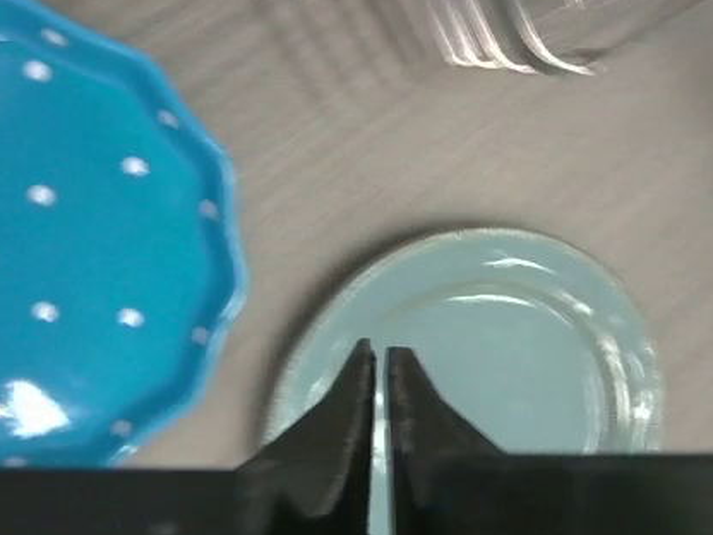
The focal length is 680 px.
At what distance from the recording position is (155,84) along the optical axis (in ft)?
0.888

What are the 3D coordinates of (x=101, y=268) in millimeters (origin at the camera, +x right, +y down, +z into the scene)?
(-105, 0, 286)

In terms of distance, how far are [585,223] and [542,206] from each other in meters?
0.029

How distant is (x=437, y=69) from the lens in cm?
32.6

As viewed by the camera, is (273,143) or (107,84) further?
(273,143)

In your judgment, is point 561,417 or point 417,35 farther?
point 561,417

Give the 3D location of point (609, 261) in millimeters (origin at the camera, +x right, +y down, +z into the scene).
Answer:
(141, -3, 366)

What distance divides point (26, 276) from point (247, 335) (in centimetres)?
9.5

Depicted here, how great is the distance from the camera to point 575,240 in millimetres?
358

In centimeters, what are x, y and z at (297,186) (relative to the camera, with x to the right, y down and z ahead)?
(-2.7, -3.8, 31.4)

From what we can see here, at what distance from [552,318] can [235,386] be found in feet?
0.559

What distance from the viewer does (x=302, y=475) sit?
7.7 cm

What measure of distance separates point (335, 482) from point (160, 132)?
238 millimetres

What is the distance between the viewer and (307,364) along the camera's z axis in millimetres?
324

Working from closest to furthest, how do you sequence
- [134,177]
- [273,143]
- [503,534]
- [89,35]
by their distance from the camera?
[503,534] < [89,35] < [134,177] < [273,143]

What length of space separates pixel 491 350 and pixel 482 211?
73 mm

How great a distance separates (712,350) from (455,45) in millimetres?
240

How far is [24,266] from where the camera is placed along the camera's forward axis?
27.8cm

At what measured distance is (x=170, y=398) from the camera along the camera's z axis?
28.9 centimetres

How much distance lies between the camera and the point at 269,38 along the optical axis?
0.303 m

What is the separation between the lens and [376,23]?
315 millimetres

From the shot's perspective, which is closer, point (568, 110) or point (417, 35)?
point (417, 35)

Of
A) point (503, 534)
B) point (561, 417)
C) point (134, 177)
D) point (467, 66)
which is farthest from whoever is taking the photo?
point (561, 417)
